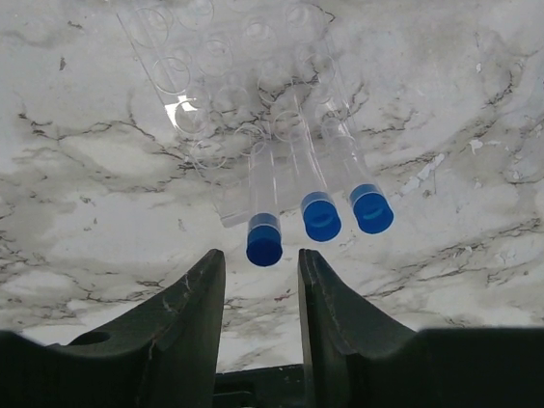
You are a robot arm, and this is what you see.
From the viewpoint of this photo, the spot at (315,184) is 0.235 m away.
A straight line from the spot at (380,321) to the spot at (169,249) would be 0.195 m long.
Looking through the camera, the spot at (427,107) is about 0.217 m away.
